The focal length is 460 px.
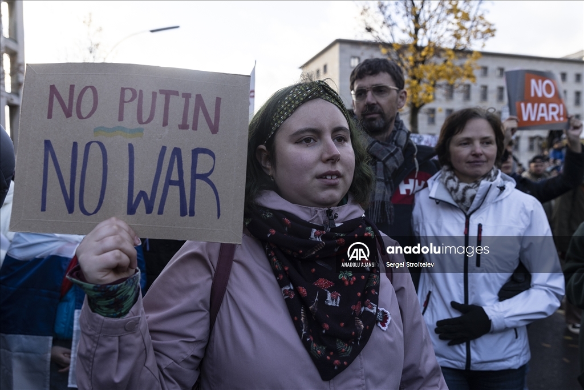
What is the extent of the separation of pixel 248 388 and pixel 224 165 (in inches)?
25.6

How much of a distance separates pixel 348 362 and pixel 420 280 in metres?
1.35

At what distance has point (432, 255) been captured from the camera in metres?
2.52

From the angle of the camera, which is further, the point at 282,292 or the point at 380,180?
the point at 380,180

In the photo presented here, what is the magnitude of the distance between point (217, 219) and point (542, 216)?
1976mm

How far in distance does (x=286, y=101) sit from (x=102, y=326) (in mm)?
938

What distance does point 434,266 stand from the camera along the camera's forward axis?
8.25ft

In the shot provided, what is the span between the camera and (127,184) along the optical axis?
1206mm

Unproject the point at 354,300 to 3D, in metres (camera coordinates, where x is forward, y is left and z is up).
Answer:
(1.51, -0.21, -0.35)

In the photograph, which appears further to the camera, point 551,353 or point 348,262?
point 551,353

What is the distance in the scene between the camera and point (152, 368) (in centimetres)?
125

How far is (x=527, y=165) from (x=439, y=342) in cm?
6200

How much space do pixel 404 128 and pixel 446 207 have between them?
67 centimetres

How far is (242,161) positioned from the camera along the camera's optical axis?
1277 mm

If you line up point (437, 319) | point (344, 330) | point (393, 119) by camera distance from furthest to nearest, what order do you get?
point (393, 119) > point (437, 319) > point (344, 330)

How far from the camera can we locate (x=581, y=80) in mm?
63031

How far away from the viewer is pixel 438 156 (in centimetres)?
285

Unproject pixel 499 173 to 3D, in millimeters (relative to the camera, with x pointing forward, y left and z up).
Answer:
(2639, -1204, 122)

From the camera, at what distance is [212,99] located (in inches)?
49.7

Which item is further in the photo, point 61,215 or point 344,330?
point 344,330

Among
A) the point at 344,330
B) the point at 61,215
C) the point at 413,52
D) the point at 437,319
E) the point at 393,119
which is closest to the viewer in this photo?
the point at 61,215

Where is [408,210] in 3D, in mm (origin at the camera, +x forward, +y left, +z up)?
(2807, -715, -98)

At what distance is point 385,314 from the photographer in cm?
156
